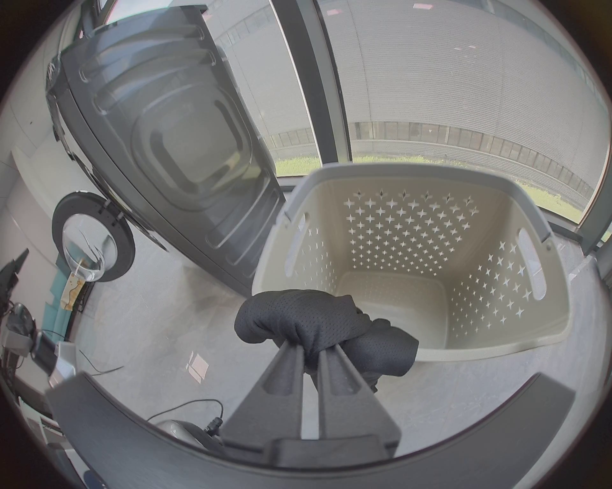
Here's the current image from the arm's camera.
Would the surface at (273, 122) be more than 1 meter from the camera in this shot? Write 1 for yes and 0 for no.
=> 0
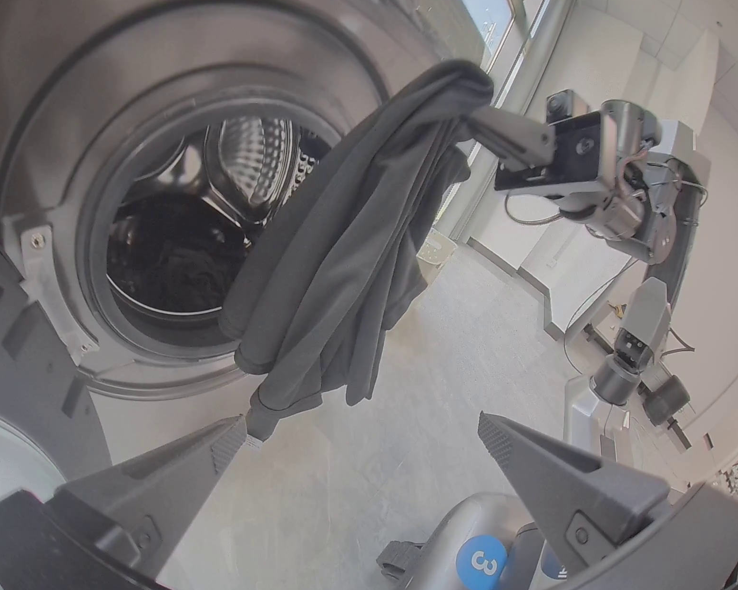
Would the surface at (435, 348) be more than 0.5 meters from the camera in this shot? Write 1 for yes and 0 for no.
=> 1
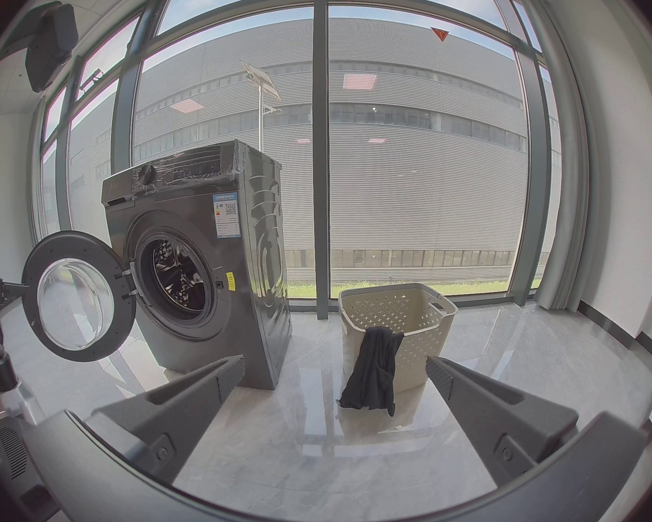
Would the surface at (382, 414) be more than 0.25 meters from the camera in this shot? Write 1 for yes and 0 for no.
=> 1
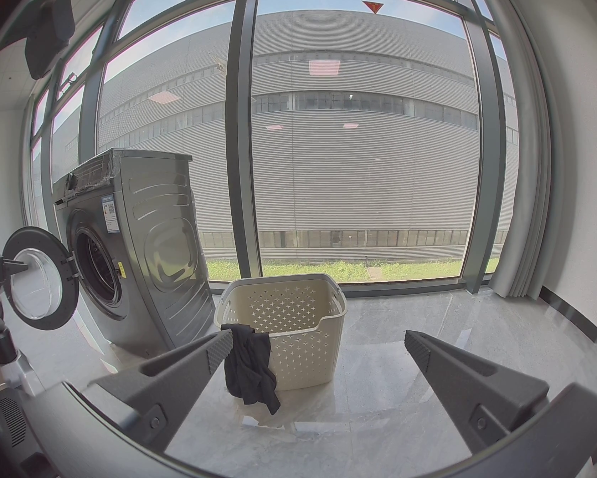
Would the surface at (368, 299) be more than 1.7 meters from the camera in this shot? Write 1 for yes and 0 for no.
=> 0
